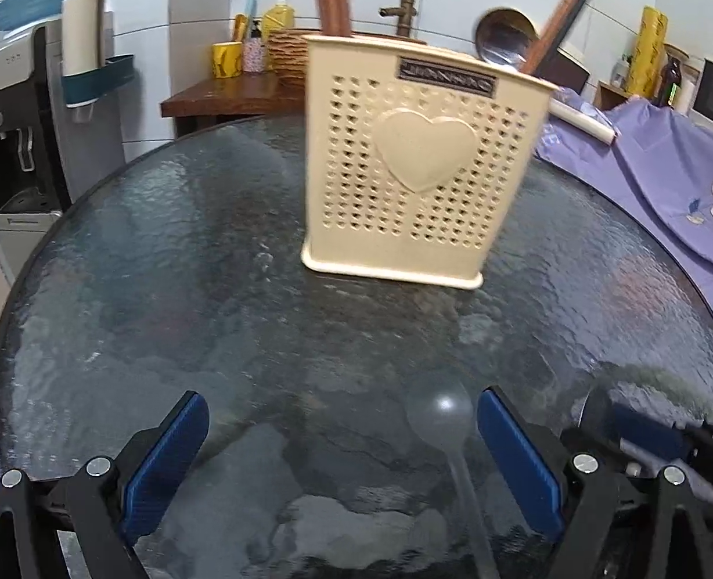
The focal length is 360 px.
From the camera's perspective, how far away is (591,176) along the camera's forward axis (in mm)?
629

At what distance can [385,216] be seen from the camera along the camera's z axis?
0.22 m

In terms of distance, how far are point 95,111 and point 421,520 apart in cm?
91.7

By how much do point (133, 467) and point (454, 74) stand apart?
0.20 m

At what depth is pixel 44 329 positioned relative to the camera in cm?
17.6

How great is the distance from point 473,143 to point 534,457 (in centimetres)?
16.3

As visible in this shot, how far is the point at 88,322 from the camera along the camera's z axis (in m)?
0.19

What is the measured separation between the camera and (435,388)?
0.19m

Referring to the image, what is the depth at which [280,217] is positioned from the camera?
0.30 metres

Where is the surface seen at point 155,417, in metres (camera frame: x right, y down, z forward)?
(-0.103, 0.066, 0.153)

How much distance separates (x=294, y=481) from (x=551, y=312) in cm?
22.1

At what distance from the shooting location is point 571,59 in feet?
2.29

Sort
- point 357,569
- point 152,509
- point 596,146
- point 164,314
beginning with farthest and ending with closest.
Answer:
point 596,146 → point 164,314 → point 357,569 → point 152,509

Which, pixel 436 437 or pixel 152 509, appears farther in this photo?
pixel 436 437

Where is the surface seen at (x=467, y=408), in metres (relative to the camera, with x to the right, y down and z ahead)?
(0.061, 0.065, 0.182)

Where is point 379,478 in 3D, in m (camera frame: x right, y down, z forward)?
(0.011, 0.088, 0.149)

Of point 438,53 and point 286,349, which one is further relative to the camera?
point 286,349

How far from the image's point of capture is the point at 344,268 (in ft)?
0.81

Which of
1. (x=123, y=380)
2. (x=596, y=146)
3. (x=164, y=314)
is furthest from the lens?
(x=596, y=146)

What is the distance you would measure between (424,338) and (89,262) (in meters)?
0.27

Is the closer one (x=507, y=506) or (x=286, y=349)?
(x=507, y=506)

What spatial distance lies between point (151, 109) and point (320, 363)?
2.736 feet

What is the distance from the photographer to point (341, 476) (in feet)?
0.48
